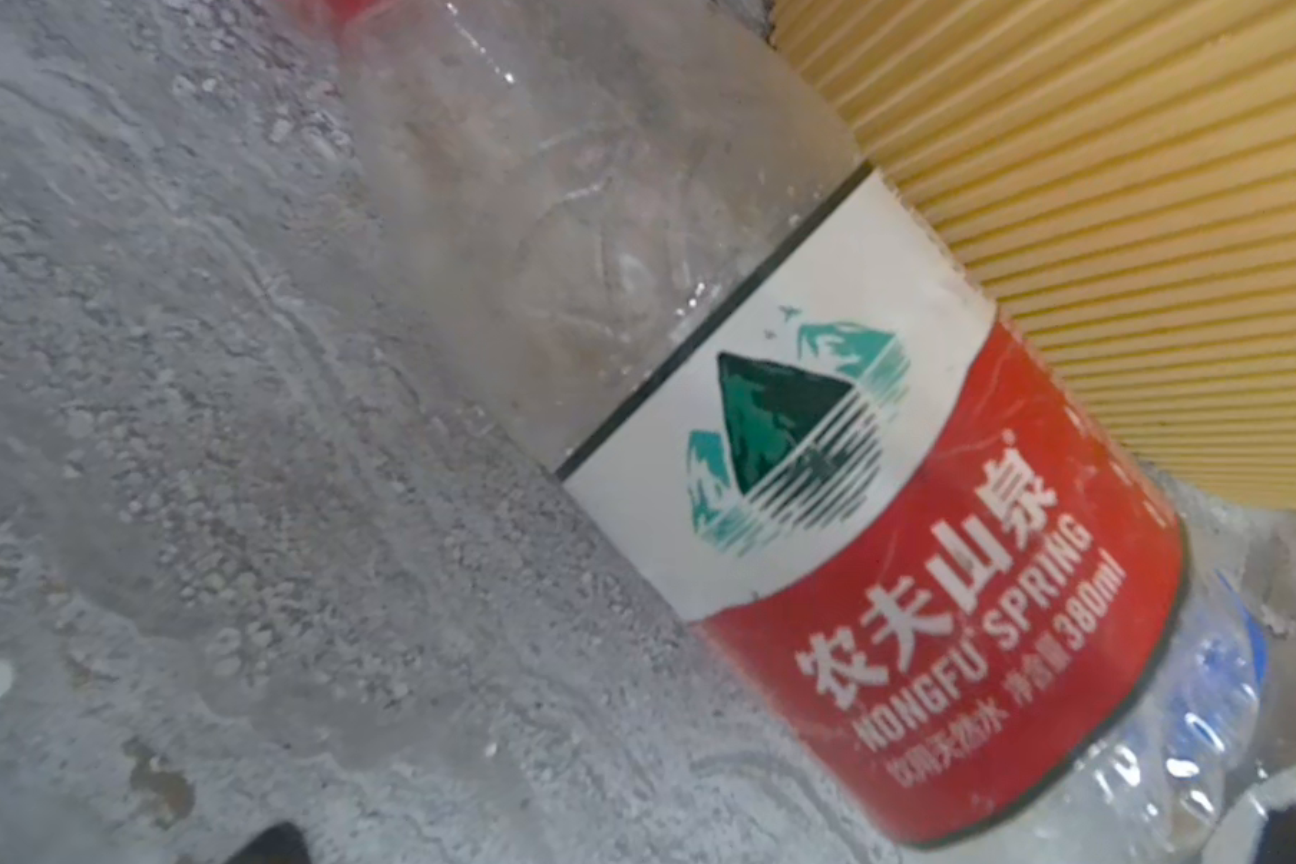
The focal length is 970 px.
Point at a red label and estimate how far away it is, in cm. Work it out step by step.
Pixel: (951, 655)
Opposite edges: (818, 756), (1121, 454)
Apparent size = √((1121 − 818)² + (756 − 454)²) = 428 px
Real size ≈ 5.2 cm
Distance from the camera = focal length × real size ÷ apparent size = 970 × 5.2 ÷ 428 = 11.8 cm
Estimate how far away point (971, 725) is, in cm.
11.3
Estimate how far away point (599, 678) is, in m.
0.16
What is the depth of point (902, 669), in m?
0.11
